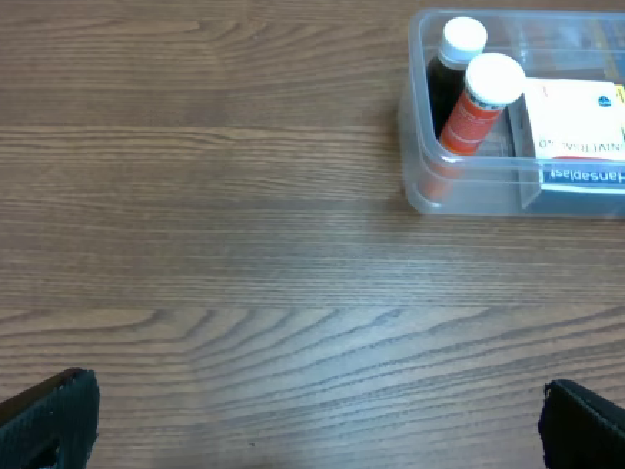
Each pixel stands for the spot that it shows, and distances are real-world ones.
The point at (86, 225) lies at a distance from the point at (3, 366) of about eleven centimetres.
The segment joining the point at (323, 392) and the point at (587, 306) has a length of twenty-two centimetres.
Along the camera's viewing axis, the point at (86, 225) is thirty-seven centimetres out.
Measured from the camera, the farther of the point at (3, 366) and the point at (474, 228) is the point at (474, 228).
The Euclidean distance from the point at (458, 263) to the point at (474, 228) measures four centimetres.
